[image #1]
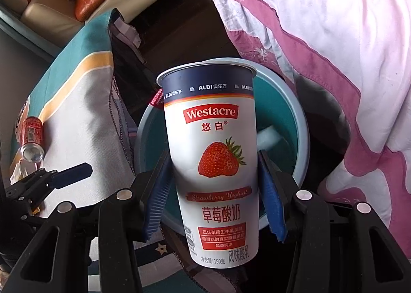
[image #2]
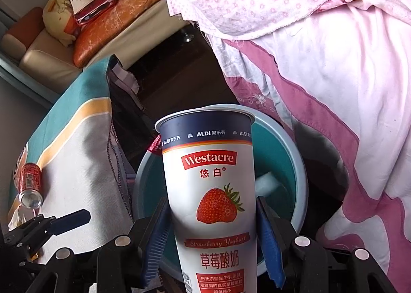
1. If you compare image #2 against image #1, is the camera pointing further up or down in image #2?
up
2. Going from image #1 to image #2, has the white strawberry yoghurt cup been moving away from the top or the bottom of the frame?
the top
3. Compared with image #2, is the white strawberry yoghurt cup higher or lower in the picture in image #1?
higher
